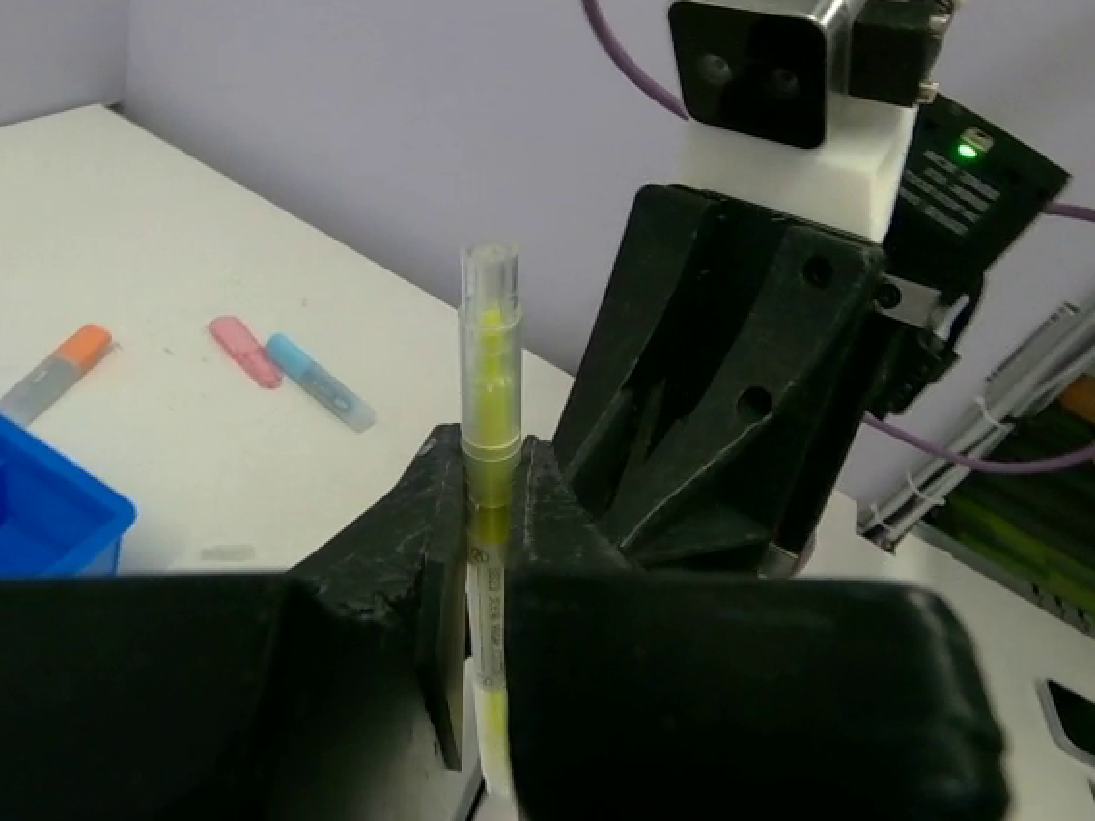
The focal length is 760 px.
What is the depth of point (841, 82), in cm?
17.9
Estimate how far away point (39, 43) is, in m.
0.748
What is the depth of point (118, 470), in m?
0.522
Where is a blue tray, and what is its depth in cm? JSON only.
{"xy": [0, 507], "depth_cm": 44.2}
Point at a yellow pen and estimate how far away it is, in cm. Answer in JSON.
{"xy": [491, 313], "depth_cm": 11.5}
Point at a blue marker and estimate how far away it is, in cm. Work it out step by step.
Location: (288, 356)
Edges: (268, 340), (370, 426)
Apparent size = sqrt((370 - 268)^2 + (426 - 340)^2) = 133 px
Real size ≈ 11.8 cm
Distance from the camera = focal length * real size / apparent size = 760 * 11.8 / 133 = 67.4 cm
